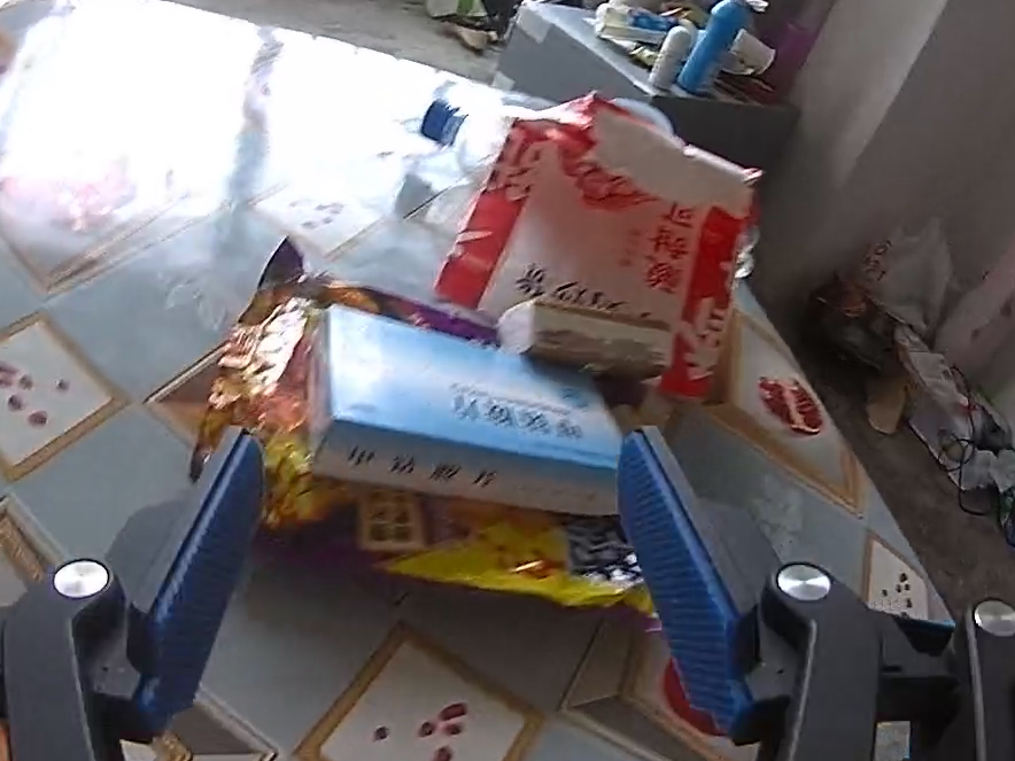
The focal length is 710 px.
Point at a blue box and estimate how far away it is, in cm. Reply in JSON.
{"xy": [409, 409], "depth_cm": 25.9}
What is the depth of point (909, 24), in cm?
115.5
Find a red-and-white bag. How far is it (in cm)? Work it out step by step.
Position in the image: (594, 207)
Endpoints: (486, 182), (730, 285)
Size in pixels = sqrt((730 - 486)**2 + (285 - 182)**2) = 265 px
Actual size ~ 16.7 cm
Distance from the camera = focal length * actual size / size in pixels = 710 * 16.7 / 265 = 44.7 cm
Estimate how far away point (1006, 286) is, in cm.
125.1
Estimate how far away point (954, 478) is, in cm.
117.3
